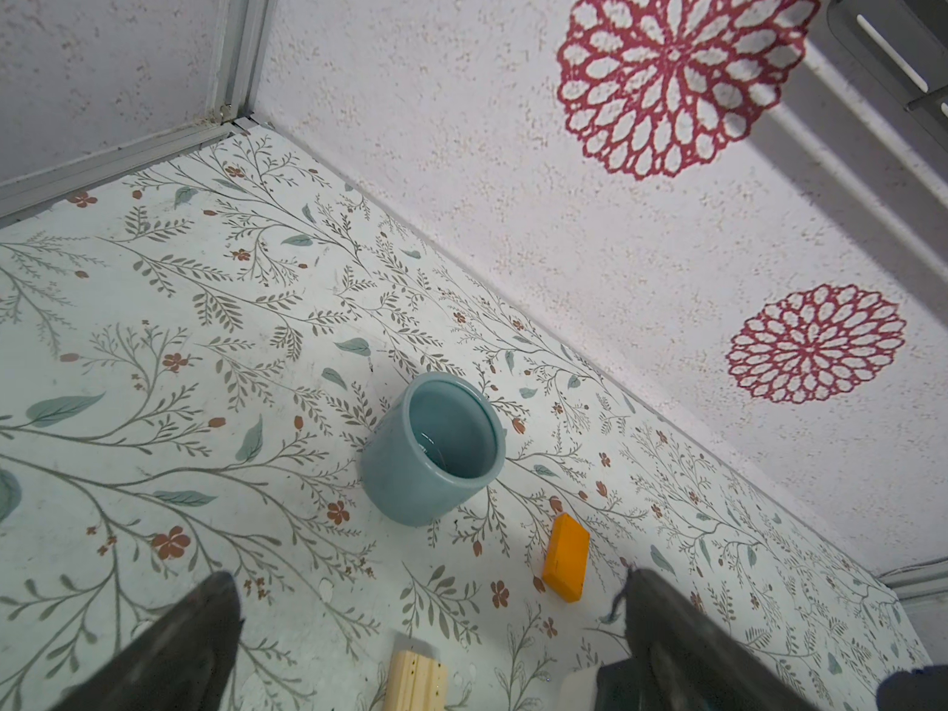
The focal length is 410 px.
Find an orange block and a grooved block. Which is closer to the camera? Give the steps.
Orange block: pixel (565, 559), depth ≈ 31.9 cm
Grooved block: pixel (415, 687), depth ≈ 21.6 cm
Comparison: 21.6 < 31.9
Answer: grooved block
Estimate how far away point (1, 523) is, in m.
0.183
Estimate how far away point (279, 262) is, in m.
0.359
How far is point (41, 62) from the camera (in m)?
0.299
